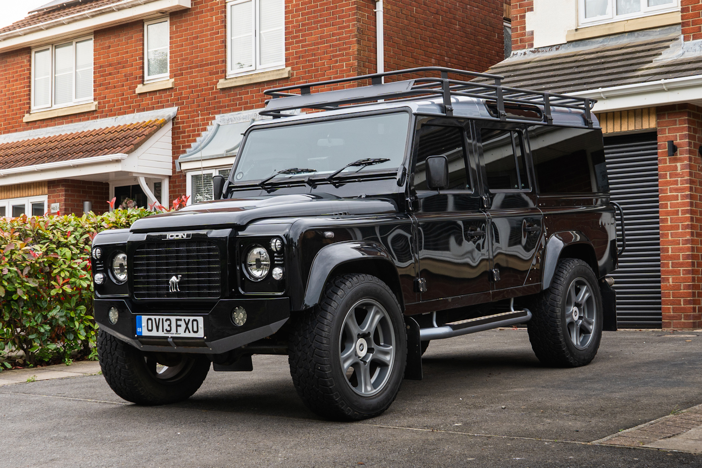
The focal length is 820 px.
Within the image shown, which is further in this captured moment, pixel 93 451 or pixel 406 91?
pixel 406 91

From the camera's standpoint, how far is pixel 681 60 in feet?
34.1

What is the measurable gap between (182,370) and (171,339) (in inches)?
41.3

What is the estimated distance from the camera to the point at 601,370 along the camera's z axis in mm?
7039

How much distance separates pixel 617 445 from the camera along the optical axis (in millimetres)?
4258

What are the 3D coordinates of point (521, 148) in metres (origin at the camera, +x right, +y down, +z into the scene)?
(1.48, -0.74, 7.14)

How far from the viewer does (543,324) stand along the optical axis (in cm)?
703

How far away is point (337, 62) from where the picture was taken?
43.4 ft

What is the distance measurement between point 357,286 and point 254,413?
4.08 ft

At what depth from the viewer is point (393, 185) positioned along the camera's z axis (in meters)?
5.85

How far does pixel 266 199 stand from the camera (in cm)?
571

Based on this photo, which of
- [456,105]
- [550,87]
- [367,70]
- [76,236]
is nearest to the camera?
[456,105]

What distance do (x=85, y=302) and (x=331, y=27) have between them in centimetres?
670

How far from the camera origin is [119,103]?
632 inches

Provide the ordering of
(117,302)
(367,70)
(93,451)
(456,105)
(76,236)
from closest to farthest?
(93,451), (117,302), (456,105), (76,236), (367,70)

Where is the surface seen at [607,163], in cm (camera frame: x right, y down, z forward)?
(345, -95, 1108)

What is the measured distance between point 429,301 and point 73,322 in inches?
170

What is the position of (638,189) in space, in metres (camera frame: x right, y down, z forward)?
(3.78, -0.58, 10.87)

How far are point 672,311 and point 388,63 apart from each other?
5943 mm

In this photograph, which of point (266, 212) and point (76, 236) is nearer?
point (266, 212)

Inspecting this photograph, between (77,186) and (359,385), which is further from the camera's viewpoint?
(77,186)

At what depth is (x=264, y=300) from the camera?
4.84 meters

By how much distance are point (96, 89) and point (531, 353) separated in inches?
444
